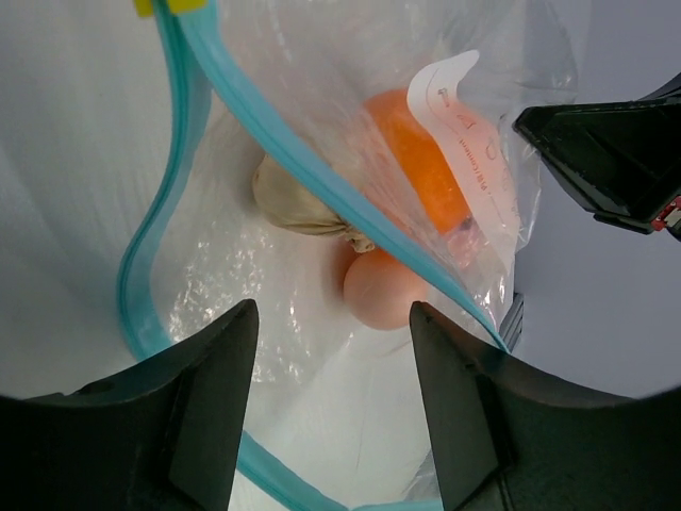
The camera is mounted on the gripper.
Give the depth of the pinkish egg at (381, 289) relative to the camera. Use inches. Leave out the unit.
8.7

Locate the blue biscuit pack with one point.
Not in view.

Is the distance from the camera to the point at (82, 353) smaller than the distance from the camera to the point at (150, 445)?
No.

